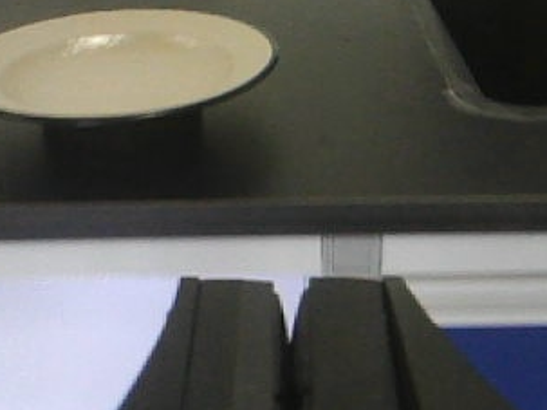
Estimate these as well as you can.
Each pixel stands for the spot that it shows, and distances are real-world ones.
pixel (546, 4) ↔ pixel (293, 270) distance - 599 mm
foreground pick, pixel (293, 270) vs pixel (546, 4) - pixel (293, 270)
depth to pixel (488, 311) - 604 mm
